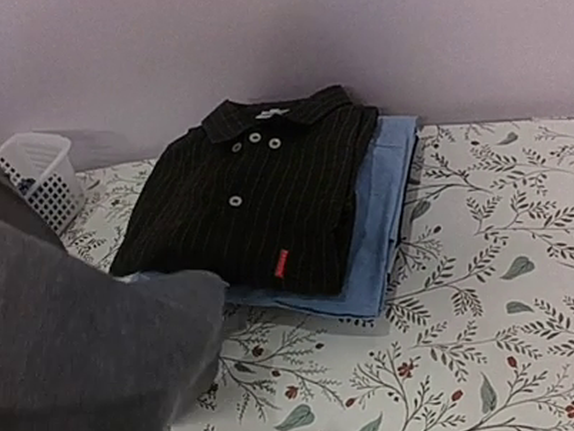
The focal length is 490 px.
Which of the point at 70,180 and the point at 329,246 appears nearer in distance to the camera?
the point at 329,246

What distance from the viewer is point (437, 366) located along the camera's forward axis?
0.355 metres

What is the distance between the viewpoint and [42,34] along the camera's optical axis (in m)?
0.588

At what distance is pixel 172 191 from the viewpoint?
0.482m

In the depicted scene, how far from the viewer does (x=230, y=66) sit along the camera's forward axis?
569 mm

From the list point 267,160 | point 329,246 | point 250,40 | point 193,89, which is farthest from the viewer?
point 193,89

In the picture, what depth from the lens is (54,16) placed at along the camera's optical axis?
559 mm

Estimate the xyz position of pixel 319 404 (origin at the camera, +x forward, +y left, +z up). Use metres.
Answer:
(0.369, -0.026, -0.151)

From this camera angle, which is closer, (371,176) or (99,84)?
(371,176)

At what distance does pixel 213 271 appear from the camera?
410 mm

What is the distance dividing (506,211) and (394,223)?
4.36 inches

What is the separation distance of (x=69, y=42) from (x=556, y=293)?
0.642 meters

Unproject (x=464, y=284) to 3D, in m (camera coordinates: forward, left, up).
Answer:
(0.394, -0.152, -0.057)

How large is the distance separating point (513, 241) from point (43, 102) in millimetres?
685

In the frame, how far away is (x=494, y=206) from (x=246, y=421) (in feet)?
0.983

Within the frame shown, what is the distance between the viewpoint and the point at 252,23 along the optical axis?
515 millimetres

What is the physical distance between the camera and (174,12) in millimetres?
525

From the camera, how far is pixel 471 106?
52.1 cm

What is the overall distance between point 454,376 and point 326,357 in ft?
0.361

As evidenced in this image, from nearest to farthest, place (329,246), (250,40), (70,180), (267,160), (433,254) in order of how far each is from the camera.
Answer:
(329,246), (433,254), (267,160), (250,40), (70,180)

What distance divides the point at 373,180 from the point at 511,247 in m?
0.141

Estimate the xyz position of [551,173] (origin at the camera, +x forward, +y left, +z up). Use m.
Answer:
(0.434, -0.262, 0.046)

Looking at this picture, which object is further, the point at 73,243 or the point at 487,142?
the point at 73,243
